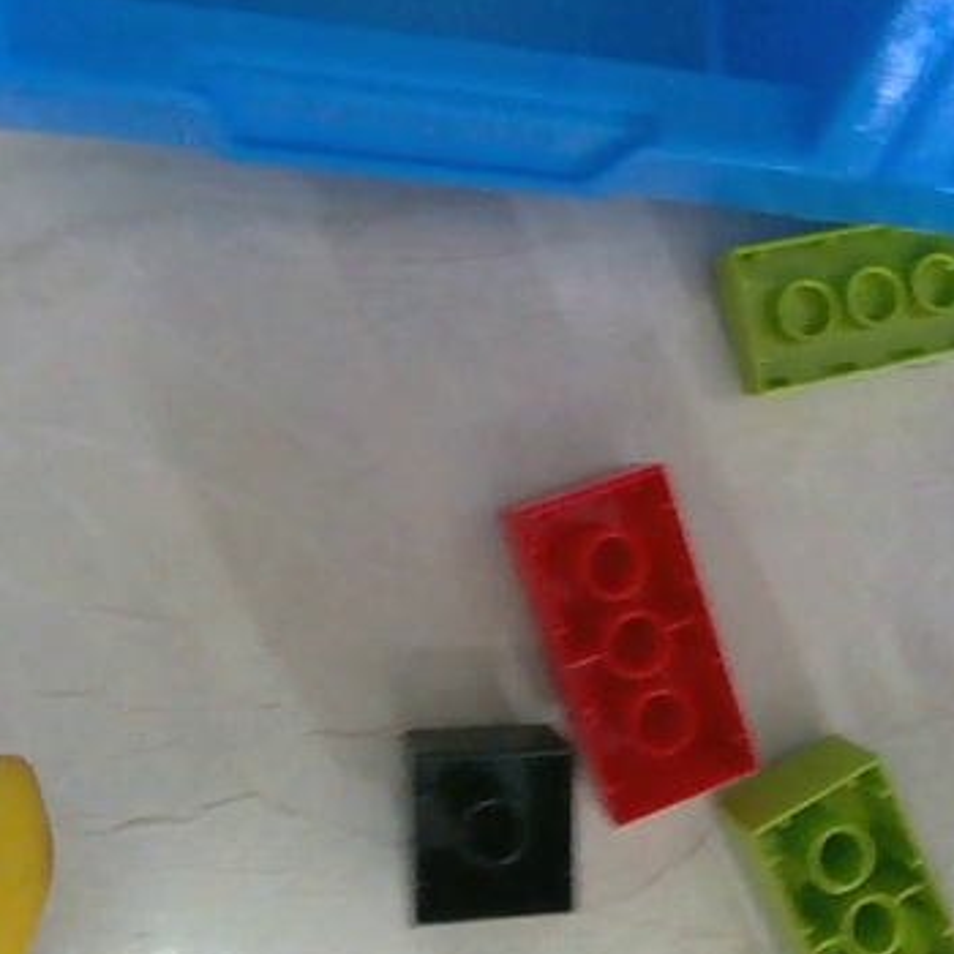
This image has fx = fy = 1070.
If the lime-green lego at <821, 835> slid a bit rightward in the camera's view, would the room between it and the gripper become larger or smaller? Larger.
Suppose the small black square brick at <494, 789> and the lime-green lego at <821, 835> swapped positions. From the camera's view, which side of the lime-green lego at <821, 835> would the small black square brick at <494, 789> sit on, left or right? Right.
